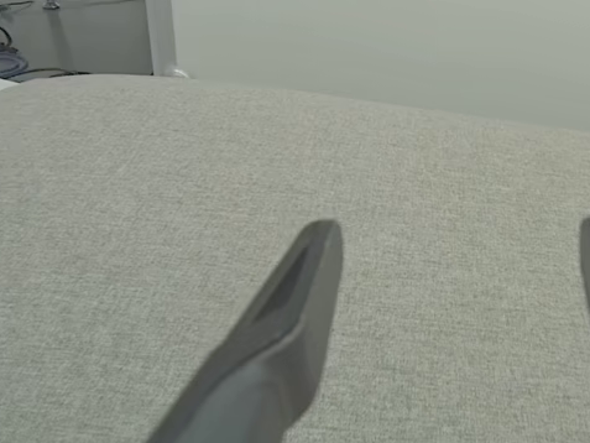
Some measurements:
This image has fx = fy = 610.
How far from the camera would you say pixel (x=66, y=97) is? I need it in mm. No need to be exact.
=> 472
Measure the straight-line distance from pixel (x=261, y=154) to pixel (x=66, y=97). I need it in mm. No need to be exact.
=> 170
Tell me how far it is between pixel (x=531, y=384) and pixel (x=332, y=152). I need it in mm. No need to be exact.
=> 202
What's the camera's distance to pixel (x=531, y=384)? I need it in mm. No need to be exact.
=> 243
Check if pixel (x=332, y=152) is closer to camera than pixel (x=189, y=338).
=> No.
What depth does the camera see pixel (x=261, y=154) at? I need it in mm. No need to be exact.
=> 389
